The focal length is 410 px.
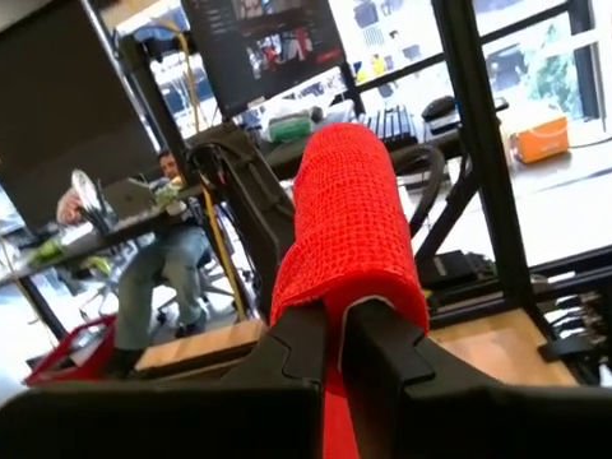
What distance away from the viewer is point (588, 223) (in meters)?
2.00

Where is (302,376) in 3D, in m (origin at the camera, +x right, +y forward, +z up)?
(-0.001, 0.060, -0.022)

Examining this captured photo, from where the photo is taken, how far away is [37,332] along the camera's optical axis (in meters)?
3.41

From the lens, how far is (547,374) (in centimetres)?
51.6

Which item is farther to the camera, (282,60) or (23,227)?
(23,227)

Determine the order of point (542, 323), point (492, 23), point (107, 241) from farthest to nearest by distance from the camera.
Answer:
point (492, 23)
point (107, 241)
point (542, 323)

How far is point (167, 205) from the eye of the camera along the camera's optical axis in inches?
75.59

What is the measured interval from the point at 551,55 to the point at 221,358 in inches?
121.92

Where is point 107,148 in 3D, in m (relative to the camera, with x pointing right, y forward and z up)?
(-1.579, 3.192, 0.642)

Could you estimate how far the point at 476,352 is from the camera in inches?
23.18

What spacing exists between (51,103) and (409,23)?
8.951 ft

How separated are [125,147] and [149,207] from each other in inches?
53.65

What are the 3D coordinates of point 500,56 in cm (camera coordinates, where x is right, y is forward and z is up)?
(132.2, 287.9, 118.0)

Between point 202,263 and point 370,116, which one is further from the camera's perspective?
point 202,263

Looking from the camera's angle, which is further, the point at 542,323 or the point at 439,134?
the point at 439,134

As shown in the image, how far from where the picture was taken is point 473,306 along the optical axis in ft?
2.15

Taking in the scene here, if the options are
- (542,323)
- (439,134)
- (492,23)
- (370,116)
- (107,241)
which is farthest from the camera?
(492,23)

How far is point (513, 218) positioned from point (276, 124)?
2.288 ft

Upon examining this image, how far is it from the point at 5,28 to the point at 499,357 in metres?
3.73

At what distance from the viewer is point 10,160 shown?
3.22m

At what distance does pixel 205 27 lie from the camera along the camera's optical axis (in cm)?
87.4

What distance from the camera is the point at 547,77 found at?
2.92 metres

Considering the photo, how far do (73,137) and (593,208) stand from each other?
3.49m
